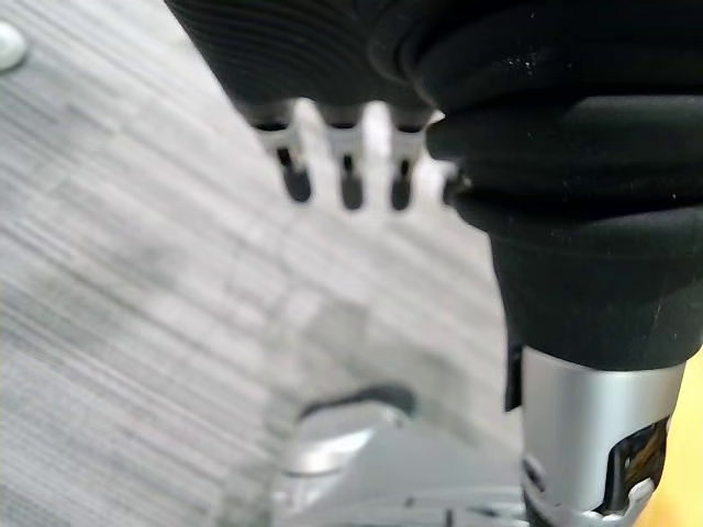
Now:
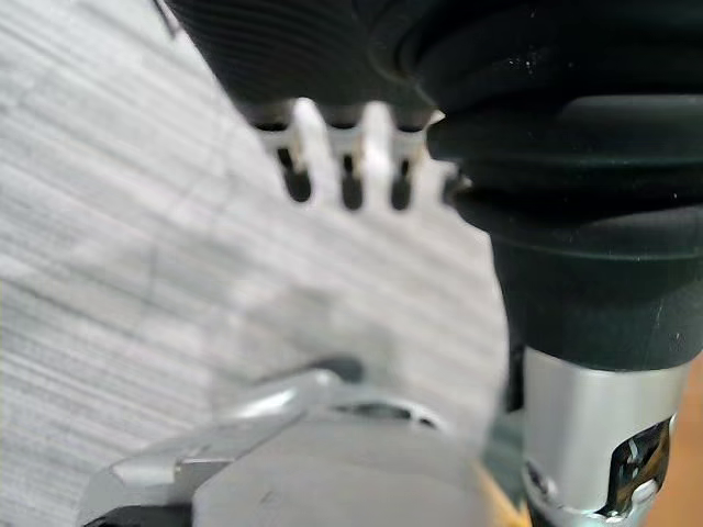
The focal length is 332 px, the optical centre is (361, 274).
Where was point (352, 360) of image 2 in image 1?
[404, 390]
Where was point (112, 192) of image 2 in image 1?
[195, 211]
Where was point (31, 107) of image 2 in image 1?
[133, 132]
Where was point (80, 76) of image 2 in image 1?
[177, 106]
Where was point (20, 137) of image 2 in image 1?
[121, 159]
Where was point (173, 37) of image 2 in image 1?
hidden
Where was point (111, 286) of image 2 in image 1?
[185, 298]
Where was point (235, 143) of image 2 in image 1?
hidden
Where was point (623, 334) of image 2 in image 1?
on the gripper
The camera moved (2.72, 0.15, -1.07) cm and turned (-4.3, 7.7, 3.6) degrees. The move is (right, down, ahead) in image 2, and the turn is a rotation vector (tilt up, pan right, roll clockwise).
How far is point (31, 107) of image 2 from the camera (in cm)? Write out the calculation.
Same point in image 1: (133, 132)
Lens distortion: small
Corrected for the turn = (133, 132) rotated by (4.3, -7.7, -3.6) degrees = (38, 101)
Shift in x = 38 - 31 = 7 px, too small to triangulate
Depth by eye ≈ 47.9 cm
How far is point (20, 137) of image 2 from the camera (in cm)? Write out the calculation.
Same point in image 1: (121, 159)
Lens distortion: small
Corrected for the turn = (121, 159) rotated by (4.3, -7.7, -3.6) degrees = (27, 134)
Shift in x = 27 - 20 = 7 px, too small to triangulate
Depth by eye ≈ 46.6 cm
